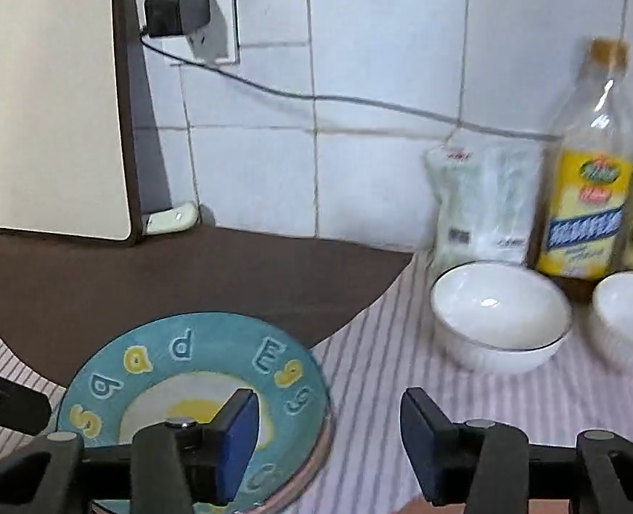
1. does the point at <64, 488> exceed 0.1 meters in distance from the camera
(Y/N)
N.
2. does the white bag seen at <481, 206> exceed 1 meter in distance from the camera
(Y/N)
N.
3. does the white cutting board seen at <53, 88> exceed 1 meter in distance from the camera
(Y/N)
N.
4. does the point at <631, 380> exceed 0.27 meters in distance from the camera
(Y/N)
Y.
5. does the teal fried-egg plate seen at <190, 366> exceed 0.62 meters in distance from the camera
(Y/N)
N.
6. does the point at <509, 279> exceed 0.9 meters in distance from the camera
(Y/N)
N.
